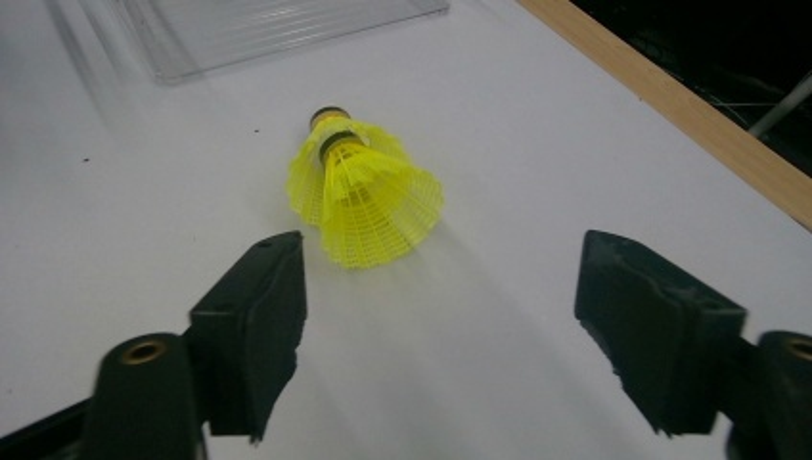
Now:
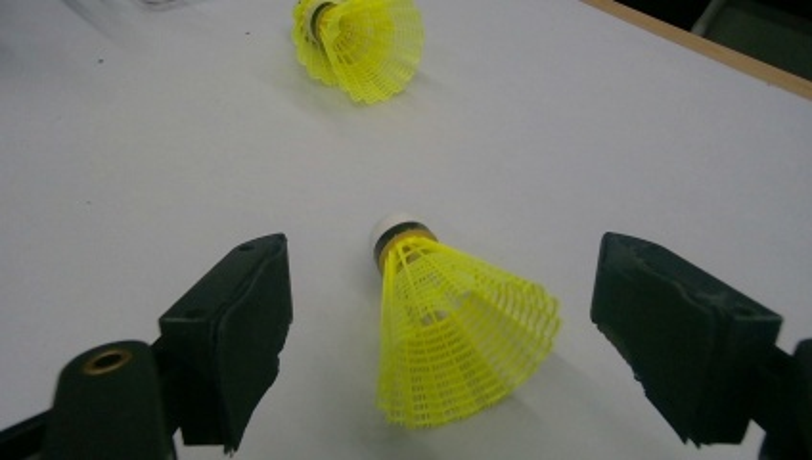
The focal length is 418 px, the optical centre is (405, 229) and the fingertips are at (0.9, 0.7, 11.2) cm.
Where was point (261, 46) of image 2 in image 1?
[265, 153]
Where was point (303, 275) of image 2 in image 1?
out of view
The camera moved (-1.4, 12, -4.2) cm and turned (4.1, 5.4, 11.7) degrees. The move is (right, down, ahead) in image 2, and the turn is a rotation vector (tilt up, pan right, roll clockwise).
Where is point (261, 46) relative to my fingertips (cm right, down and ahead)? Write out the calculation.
Match in image 1: (265, 153)
Lens distortion: small
With the camera's turn undone = (265, 153) rotated by (-4.1, -5.4, -11.7) degrees = (211, 216)
Disparity in y = 216 - 46 = 170 px
Pixels from centre = 216 - 229 = -13 px
Depth = (focal length · move down - pixels from centre · move ahead) / disparity = (418 · 12 - (-13) · (-4.2)) / 170 = (5016 - 54.6) / 170 = 4961.4 / 170 = 29.2 cm
Right of the camera = (x - centre x) · depth / focal length = (261 - 405) · 29.2 / 418 = -10.1 cm
Down from the camera = (y - centre y) · depth / focal length = (46 - 229) · 29.2 / 418 = -12.8 cm
From the fingertips = (right, down, depth) - fingertips = (-10.1, -12.8, 29.2) - (0.9, 0.7, 11.2) = (-11.0, -13.5, 18.0) cm
Would closing now pinch that exact spot? no
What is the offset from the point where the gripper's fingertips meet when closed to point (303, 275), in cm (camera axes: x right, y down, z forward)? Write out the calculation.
Match in image 1: out of view, so can't triangulate
Estimated depth ≈ 18.0 cm
Right of the camera = (x - centre x) · depth / focal length = (303 - 405) · 18.0 / 418 = -4.4 cm
Down from the camera = (y - centre y) · depth / focal length = (275 - 229) · 18.0 / 418 = 2.0 cm
From the fingertips = (right, down, depth) - fingertips = (-4.4, 2.0, 18.0) - (0.9, 0.7, 11.2) = (-5.3, 1.3, 6.8) cm
Would closing now pinch that exact spot? no
